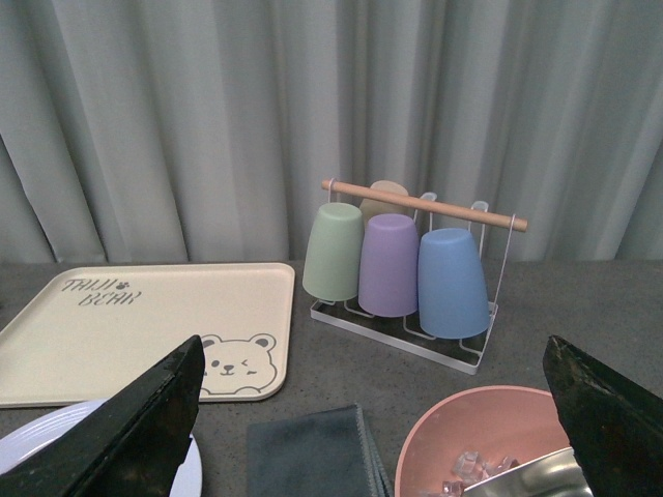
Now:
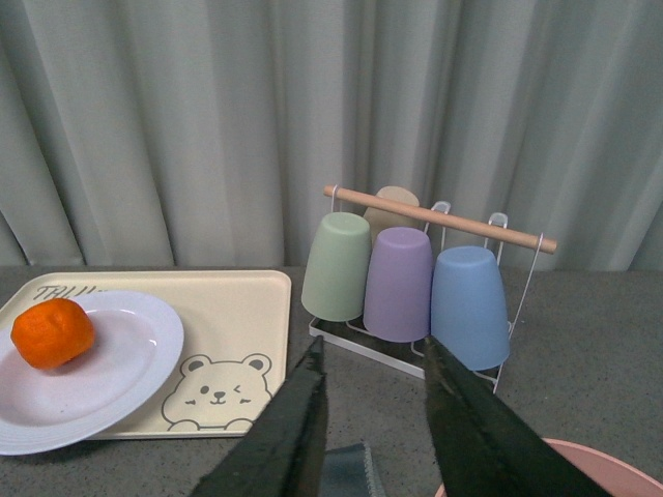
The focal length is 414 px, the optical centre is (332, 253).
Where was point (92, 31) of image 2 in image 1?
[117, 49]
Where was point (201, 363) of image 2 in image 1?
[212, 342]
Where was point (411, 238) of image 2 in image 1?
[398, 221]
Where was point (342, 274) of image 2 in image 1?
[337, 257]
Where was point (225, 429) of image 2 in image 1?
[233, 395]
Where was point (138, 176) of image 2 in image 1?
[155, 177]
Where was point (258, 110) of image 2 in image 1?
[262, 115]
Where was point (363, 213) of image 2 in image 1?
[359, 205]
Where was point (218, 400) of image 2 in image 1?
[227, 371]
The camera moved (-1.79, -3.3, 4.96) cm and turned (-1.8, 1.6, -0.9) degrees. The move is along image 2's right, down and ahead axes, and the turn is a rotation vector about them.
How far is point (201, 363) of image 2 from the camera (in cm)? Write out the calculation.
Match in image 1: (212, 342)
Lens distortion: small
With the camera's turn undone = (212, 342) rotated by (1.8, -1.6, 0.9) degrees = (199, 327)
Disparity in y = 327 − 363 = -36 px
Pixels from centre = 327 − 253 = 74 px
Depth = (focal length × move down − pixels from centre × move ahead) ÷ disparity = (414 × (-3.3) − 74 × 4.96) ÷ (-36) = (-1366.2 − 367.04) ÷ (-36) = -1733.24 ÷ (-36) = 48.1 cm
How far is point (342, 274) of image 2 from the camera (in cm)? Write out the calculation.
Match in image 1: (337, 257)
Lens distortion: small
With the camera's turn undone = (337, 257) rotated by (1.8, -1.6, 0.9) degrees = (325, 244)
Disparity in y = 244 − 274 = -30 px
Pixels from centre = 244 − 253 = -9 px
Depth = (focal length × move down − pixels from centre × move ahead) ÷ disparity = (414 × (-3.3) − (-9) × 4.96) ÷ (-30) = (-1366.2 − (-44.64)) ÷ (-30) = -1321.56 ÷ (-30) = 44.1 cm
